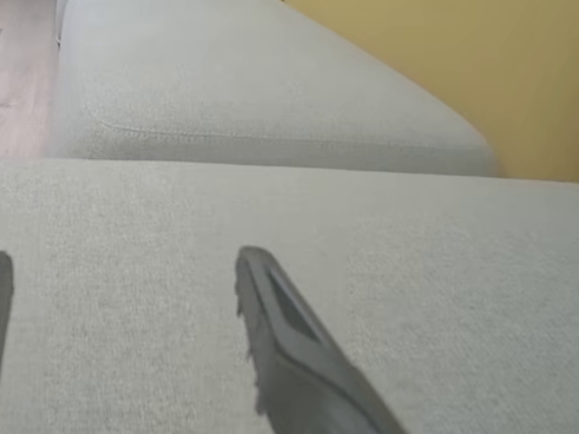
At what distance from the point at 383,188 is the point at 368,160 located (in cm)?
23.3

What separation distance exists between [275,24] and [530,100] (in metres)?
0.51

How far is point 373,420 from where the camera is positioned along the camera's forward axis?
0.07 metres

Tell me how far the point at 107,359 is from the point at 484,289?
23.9cm

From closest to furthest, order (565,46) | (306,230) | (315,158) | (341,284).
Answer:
(341,284)
(306,230)
(315,158)
(565,46)

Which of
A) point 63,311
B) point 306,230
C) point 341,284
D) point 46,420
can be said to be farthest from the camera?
point 306,230

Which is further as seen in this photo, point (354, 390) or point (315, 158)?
point (315, 158)

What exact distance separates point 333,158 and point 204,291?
42.5 cm

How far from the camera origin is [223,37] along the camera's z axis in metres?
0.96

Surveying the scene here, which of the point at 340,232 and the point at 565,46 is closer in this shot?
the point at 340,232

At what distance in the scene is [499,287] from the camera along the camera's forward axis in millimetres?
402

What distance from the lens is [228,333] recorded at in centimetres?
30.6

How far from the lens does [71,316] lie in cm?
28.8

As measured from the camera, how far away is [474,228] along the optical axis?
47.5cm

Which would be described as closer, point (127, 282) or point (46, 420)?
point (46, 420)

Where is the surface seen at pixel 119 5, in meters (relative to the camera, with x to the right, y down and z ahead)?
(-0.327, -0.421, 1.095)

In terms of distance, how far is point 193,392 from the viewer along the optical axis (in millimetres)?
267

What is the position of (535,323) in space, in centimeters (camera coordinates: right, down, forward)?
(13.5, 6.1, 37.7)

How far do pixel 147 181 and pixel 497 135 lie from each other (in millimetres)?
594

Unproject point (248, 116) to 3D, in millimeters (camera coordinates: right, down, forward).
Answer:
(-50, -122, 709)

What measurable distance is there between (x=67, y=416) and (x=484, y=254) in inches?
11.99

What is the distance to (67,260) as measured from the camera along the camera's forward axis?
1.077 feet

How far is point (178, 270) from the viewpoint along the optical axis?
0.34 metres
